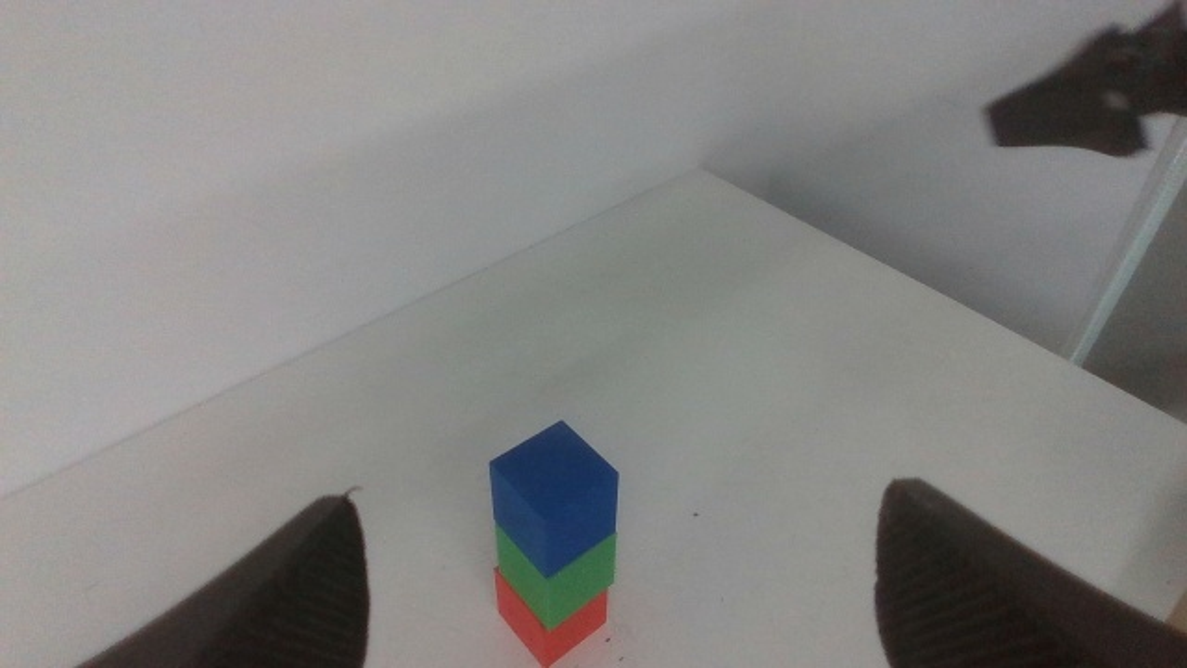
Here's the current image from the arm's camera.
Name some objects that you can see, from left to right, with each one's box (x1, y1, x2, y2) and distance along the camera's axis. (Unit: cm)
- blue cube: [490, 421, 618, 577], 42.7 cm
- green cube: [495, 527, 616, 631], 46.5 cm
- red cube: [495, 570, 608, 668], 51.9 cm

